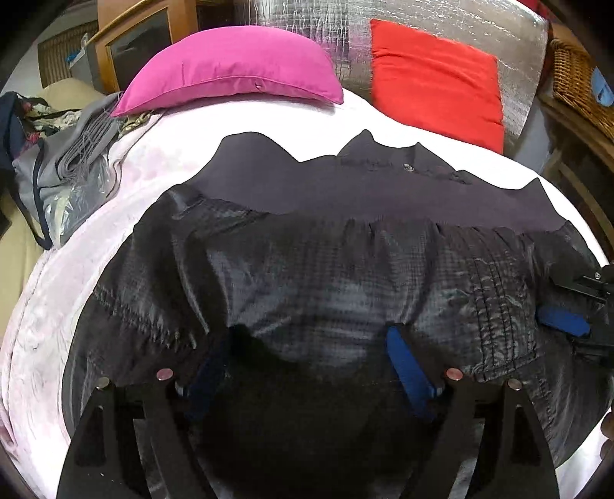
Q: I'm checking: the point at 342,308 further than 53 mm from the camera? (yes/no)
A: Yes
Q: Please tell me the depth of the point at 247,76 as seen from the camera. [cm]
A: 24.5
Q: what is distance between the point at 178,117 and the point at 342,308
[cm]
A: 41.4
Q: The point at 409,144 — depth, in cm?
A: 33.8
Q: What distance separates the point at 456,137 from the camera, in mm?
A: 423
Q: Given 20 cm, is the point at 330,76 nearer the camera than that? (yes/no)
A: No
